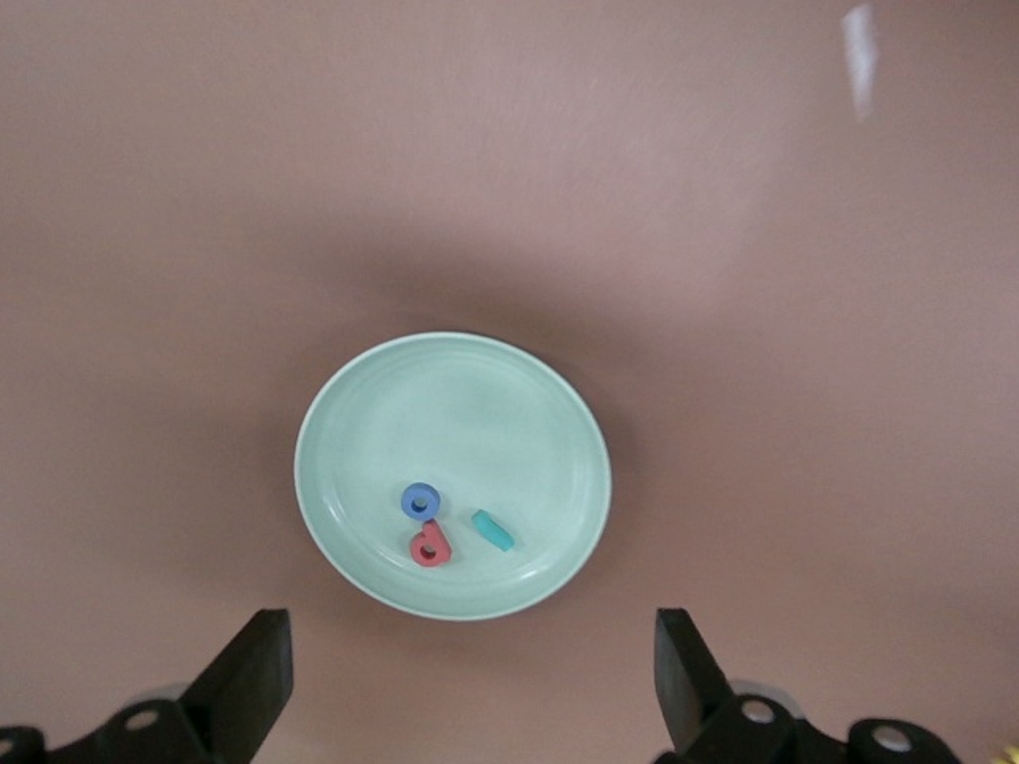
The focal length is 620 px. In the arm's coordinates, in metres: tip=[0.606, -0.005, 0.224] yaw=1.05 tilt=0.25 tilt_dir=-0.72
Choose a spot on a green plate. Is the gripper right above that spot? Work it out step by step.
Green plate: at (465, 414)
Spot straight below the gripper: (515, 368)
Offset right in the picture ≈ -0.033 m
Offset up in the picture ≈ -0.031 m
Picture right, in the arm's axes = (cos(yaw), sin(yaw)) = (cos(1.05), sin(1.05)) = (0.498, 0.867)
Picture up, in the arm's axes = (-sin(yaw), cos(yaw)) = (-0.867, 0.498)
Move = offset right · picture right + offset up · picture up = -0.033 · (0.498, 0.867) + (-0.031) · (-0.867, 0.498) = (0.010, -0.044) m
Target = tip + move = (0.606, -0.005) + (0.010, -0.044) = (0.616, -0.049) m
Length of the move = √(0.010² + (-0.044)²) = 0.045 m
Lined up (within 0.02 m)? 0.045 ≥ 0.02, so no
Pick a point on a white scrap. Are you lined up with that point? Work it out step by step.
White scrap: at (862, 27)
Spot straight below the gripper: (515, 368)
Offset right in the picture ≈ 0.187 m
Offset up in the picture ≈ 0.183 m
Picture right, in the arm's axes = (cos(yaw), sin(yaw)) = (cos(1.05), sin(1.05)) = (0.498, 0.867)
Picture up, in the arm's axes = (-sin(yaw), cos(yaw)) = (-0.867, 0.498)
Move = offset right · picture right + offset up · picture up = 0.187 · (0.498, 0.867) + 0.183 · (-0.867, 0.498) = (-0.066, 0.253) m
Target = tip + move = (0.606, -0.005) + (-0.066, 0.253) = (0.540, 0.248) m
Length of the move = √((-0.066)² + 0.253²) = 0.261 m
Lined up (within 0.02 m)? 0.261 ≥ 0.02, so no
